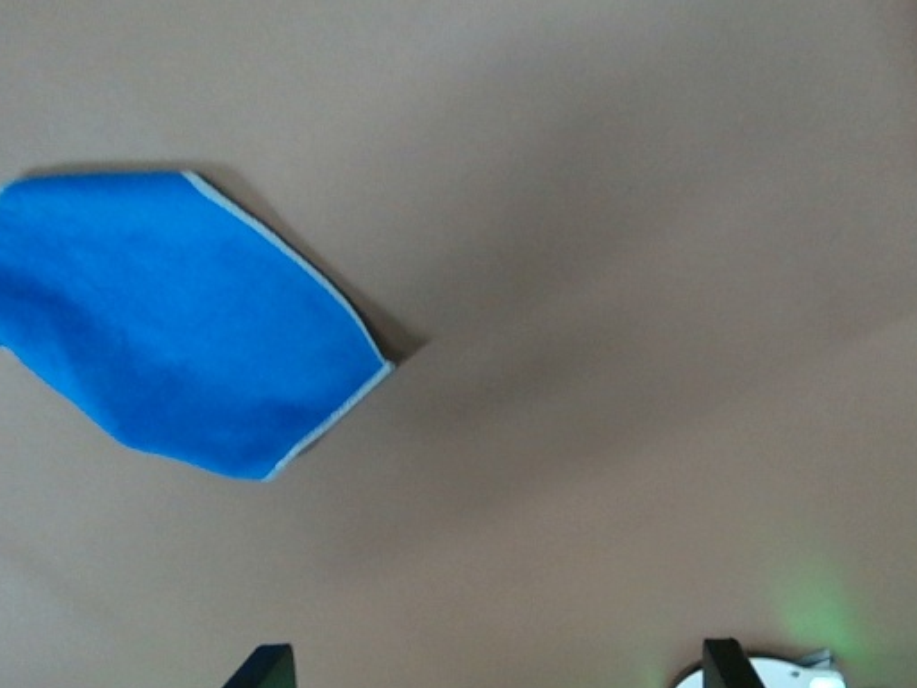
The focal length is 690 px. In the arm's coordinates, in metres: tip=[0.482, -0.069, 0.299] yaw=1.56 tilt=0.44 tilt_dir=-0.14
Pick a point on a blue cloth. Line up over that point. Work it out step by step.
Blue cloth: pixel (143, 297)
Going straight down, the gripper lands at: (553, 234)
Gap right in the image ~ -0.270 m
Gap up in the image ~ -0.043 m
Image right, in the arm's axes = (cos(yaw), sin(yaw)) = (cos(1.56), sin(1.56)) = (0.011, 1.000)
Image up, in the arm's axes = (-sin(yaw), cos(yaw)) = (-1.000, 0.011)
Move = gap right * image right + gap up * image up = -0.270 * (0.011, 1.000) + (-0.043) * (-1.000, 0.011) = (0.040, -0.270) m
Goal = tip + move = (0.482, -0.069) + (0.040, -0.270) = (0.522, -0.339) m
Length of the move = sqrt(0.040**2 + (-0.270)**2) = 0.273 m
Lined up before the move (within 0.02 m)? 0.273 >= 0.02, so no
